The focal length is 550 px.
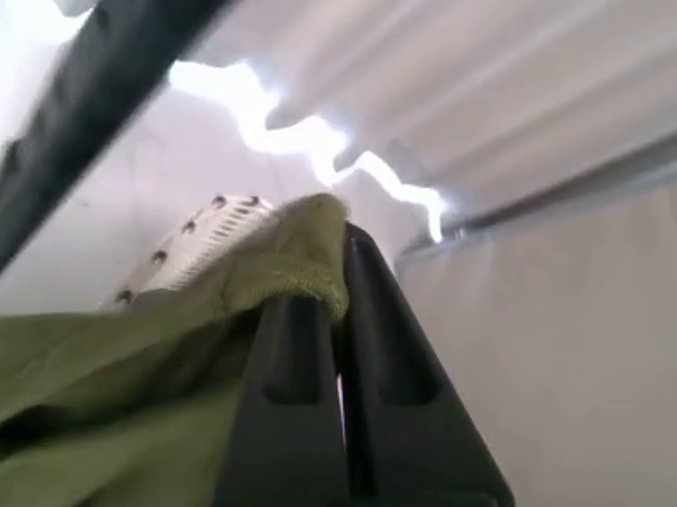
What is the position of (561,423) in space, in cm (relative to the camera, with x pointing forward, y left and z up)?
(98.6, -38.1, -29.4)

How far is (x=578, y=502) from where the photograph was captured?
3.047ft

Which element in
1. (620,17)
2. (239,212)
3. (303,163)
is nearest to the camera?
(239,212)

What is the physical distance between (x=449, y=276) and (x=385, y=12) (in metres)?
0.587

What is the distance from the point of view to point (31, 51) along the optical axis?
0.759 metres

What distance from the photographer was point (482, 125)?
1.138m

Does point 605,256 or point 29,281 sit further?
point 605,256

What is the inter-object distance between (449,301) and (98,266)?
2.437 ft

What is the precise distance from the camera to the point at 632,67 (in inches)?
39.65

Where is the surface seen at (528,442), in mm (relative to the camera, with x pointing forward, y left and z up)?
(1008, -333, -335)

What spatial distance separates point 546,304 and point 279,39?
692mm

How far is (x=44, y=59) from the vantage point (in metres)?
0.774

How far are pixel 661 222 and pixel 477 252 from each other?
0.338 m

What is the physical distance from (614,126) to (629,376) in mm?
501

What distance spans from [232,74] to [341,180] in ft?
1.187

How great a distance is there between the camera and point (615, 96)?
3.520ft

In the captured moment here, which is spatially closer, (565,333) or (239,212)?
(239,212)

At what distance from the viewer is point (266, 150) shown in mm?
1093

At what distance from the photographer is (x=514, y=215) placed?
1.213 metres

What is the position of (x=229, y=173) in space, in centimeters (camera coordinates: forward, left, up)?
(99.7, 20.7, 15.0)

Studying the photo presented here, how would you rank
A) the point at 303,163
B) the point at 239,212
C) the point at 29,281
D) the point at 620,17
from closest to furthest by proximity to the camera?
the point at 239,212
the point at 29,281
the point at 620,17
the point at 303,163

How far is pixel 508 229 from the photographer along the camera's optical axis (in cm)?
119.2
